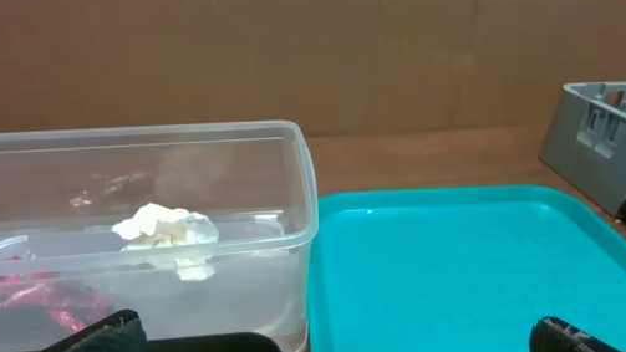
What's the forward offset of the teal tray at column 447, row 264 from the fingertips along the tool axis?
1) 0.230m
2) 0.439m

1

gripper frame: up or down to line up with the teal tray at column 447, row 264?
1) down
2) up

1

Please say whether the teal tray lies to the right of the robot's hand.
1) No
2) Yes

2

